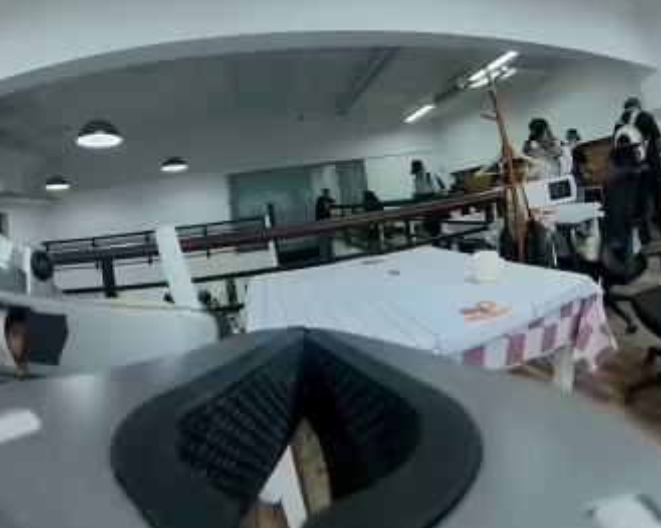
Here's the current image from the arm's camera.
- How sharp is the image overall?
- Somewhat soft and blurry.
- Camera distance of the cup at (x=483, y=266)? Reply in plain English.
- Approximately 3.2 feet.
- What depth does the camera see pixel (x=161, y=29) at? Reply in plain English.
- Maybe 4.1 feet.
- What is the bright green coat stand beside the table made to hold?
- The coat stand is brown, not bright green, and it is made to hold coats and hangers.
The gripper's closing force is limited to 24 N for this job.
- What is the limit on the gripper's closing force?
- The closing force is limited to 24 N.
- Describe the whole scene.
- A gripper's dark, textured fingers fill the foreground, with a cloth-covered table just beyond them. Behind the table are railings, a wooden coat stand and office chairs in a large indoor room. Several people are in the background, under hanging lamps and strip lights.
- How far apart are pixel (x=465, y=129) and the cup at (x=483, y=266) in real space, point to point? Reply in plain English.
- About 20.8 feet apart.
